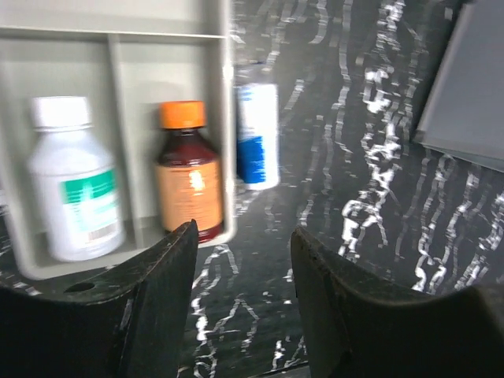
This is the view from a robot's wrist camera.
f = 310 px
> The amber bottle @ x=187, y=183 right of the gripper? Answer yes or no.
No.
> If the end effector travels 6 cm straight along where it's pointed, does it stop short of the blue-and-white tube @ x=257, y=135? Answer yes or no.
Yes.
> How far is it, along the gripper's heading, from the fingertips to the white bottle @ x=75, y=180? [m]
About 0.037 m.
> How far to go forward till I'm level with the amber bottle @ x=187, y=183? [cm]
About 5.5 cm.
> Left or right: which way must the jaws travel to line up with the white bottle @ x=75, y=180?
Left.
